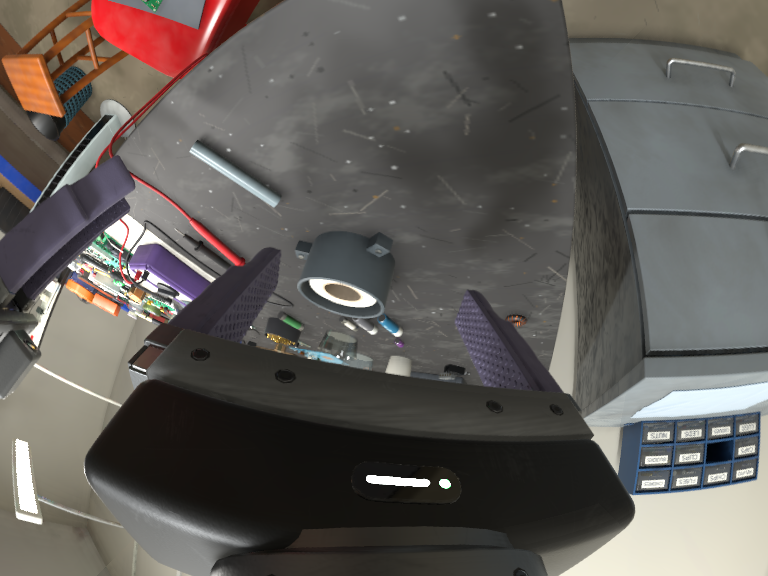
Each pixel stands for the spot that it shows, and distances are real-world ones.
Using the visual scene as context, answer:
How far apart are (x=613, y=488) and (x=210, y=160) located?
0.869 feet

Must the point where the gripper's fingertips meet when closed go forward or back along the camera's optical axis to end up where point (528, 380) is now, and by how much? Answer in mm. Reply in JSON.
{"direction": "back", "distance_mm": 79}

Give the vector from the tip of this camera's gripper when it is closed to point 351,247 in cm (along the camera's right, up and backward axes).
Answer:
(-1.9, 3.3, -6.9)

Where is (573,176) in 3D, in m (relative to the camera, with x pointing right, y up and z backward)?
(0.107, 0.063, -0.151)

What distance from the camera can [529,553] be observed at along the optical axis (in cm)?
3.2

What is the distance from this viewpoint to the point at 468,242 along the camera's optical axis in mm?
235

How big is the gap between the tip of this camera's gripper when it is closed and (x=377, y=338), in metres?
0.357

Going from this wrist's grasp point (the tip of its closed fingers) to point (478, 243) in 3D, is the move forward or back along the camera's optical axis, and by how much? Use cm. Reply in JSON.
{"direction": "forward", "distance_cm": 4.7}

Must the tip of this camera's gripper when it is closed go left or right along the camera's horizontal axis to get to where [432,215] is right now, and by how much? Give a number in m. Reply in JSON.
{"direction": "right", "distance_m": 0.041}

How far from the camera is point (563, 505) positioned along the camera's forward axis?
44mm

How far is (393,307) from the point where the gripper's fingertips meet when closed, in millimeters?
205

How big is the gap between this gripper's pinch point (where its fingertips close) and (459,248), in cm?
9.5

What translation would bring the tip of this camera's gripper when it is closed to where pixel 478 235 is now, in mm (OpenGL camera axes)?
(76, 38, -39)

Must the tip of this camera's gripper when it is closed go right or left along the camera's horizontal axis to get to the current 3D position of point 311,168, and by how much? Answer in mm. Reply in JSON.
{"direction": "left", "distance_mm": 42}

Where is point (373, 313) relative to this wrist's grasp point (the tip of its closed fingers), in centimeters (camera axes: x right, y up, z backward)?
(-0.3, -2.4, -11.1)

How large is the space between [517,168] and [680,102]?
1.581ft

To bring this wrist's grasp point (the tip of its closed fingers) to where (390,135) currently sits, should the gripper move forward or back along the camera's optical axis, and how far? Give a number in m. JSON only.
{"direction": "back", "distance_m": 0.024}

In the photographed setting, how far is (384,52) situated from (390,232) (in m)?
0.146

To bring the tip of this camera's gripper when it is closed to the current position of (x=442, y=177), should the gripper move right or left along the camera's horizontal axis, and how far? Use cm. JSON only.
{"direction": "right", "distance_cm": 4.2}

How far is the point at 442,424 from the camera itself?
6.3cm
